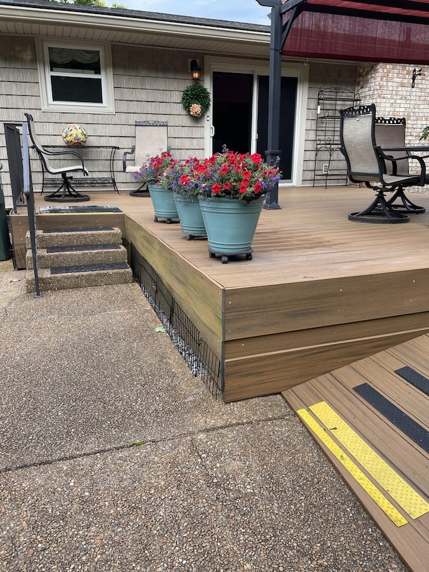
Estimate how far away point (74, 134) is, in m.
5.879
